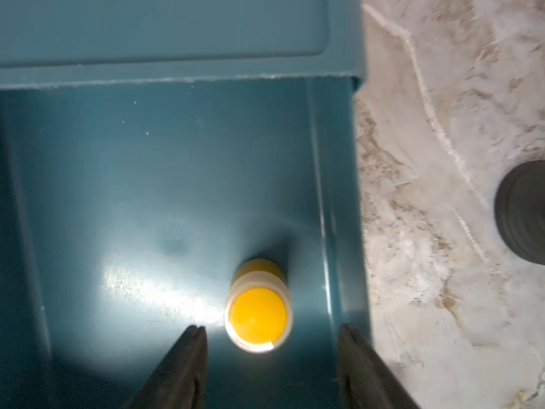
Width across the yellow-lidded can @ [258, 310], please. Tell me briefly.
3.2 centimetres
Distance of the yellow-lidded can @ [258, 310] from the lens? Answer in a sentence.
The depth is 13.0 centimetres.
